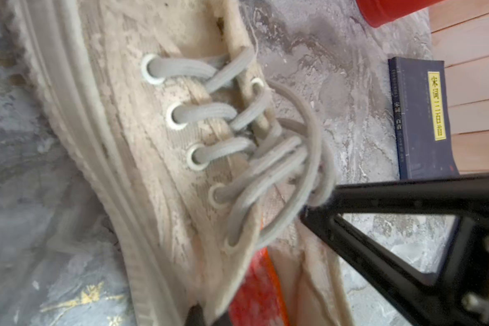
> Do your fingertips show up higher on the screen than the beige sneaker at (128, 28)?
No.
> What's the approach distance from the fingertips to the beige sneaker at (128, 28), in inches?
1.8 in.
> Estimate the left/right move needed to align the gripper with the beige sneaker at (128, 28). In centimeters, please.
2.8 cm left.
